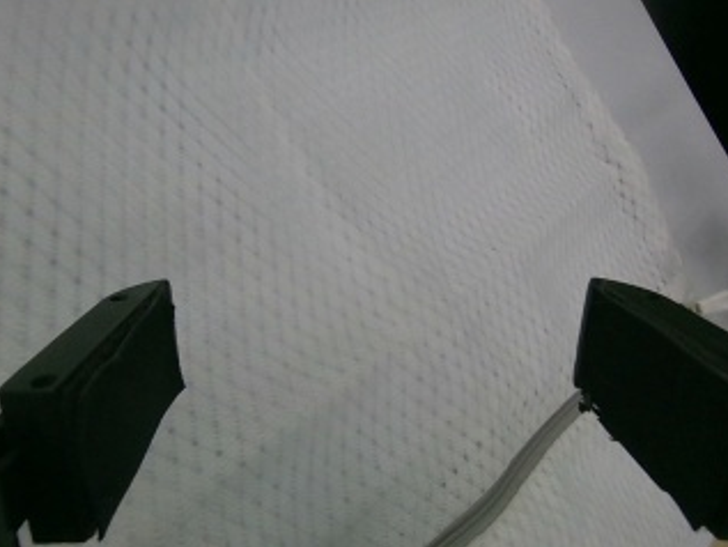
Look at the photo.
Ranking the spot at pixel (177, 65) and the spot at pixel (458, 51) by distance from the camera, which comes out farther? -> I think the spot at pixel (458, 51).
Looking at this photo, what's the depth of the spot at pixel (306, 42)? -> Maybe 18.9 cm.
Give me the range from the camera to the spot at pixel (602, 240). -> 26.7 cm, roughly.
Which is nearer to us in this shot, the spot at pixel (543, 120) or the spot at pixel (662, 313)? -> The spot at pixel (662, 313) is nearer the lens.
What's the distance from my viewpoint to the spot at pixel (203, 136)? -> Roughly 15.9 cm from the viewpoint.
